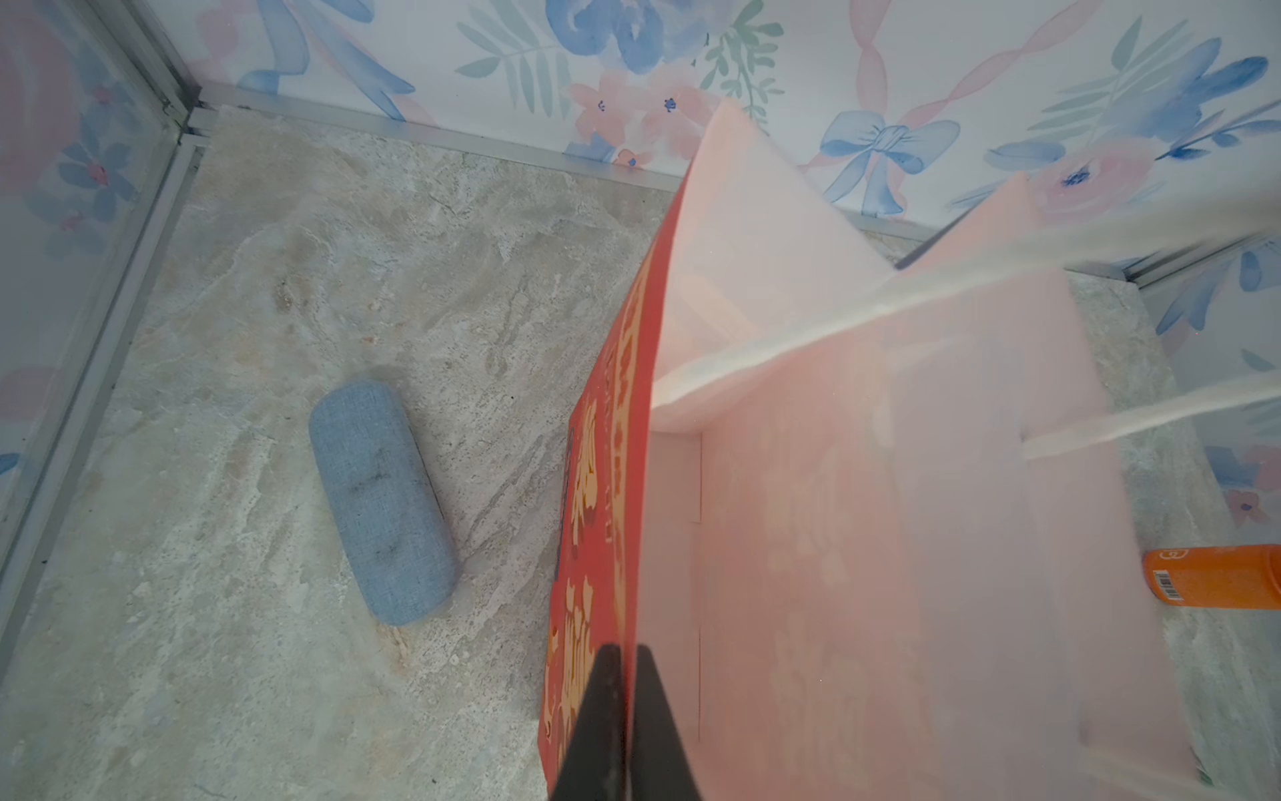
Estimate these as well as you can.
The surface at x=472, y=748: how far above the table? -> 0.0cm.
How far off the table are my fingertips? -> 25.8cm.
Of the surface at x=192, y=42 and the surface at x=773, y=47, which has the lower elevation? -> The surface at x=192, y=42.
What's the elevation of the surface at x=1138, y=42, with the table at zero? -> 19.9cm.
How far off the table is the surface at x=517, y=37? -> 8.2cm.
